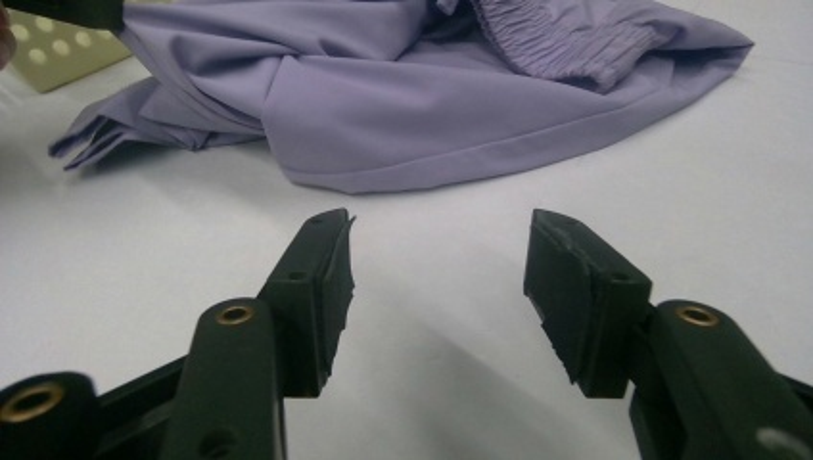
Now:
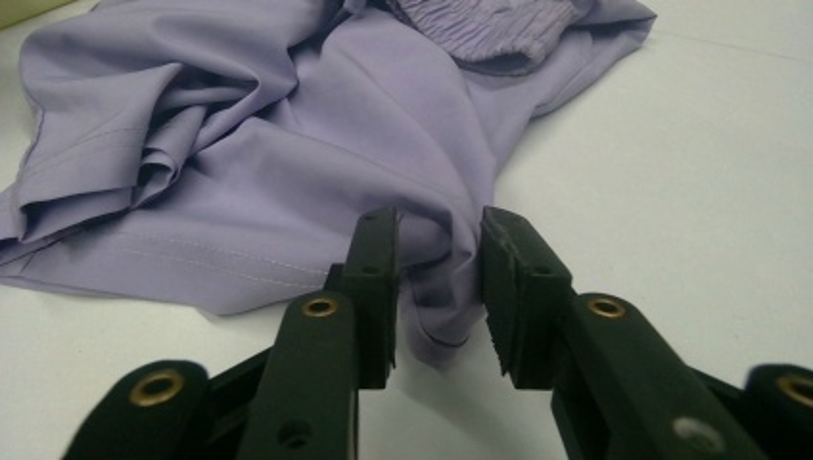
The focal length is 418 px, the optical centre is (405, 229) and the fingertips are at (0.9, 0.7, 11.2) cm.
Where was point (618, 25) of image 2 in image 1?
[708, 53]
